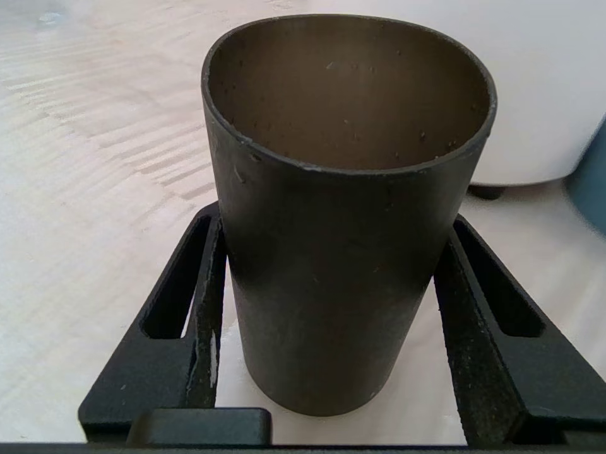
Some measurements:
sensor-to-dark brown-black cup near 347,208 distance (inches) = 3.3
